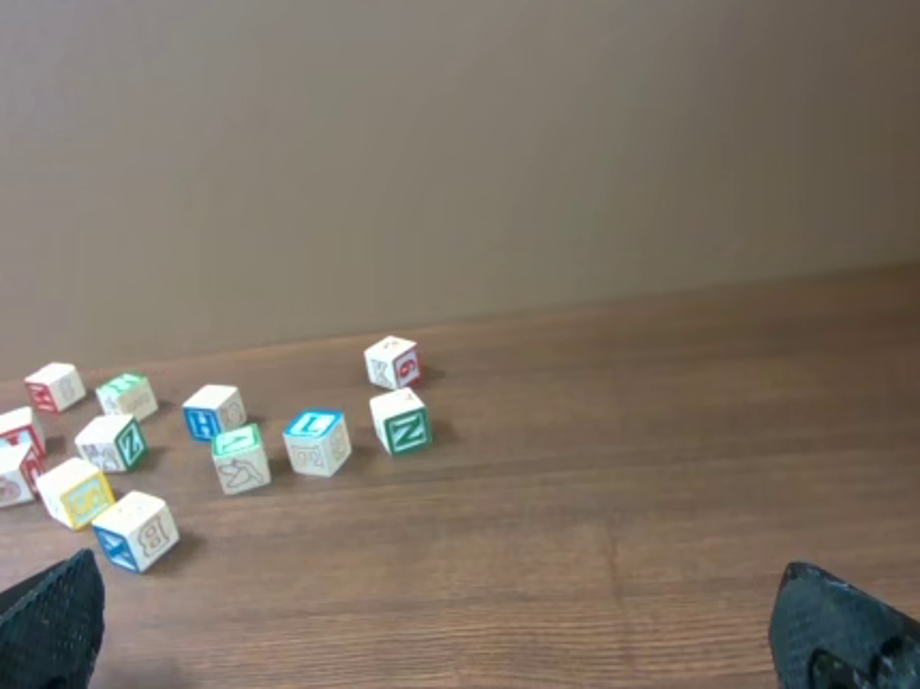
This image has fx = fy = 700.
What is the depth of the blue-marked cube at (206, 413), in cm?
49.5
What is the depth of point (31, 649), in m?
0.079
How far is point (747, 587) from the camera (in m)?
0.316
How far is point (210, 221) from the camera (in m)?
0.603
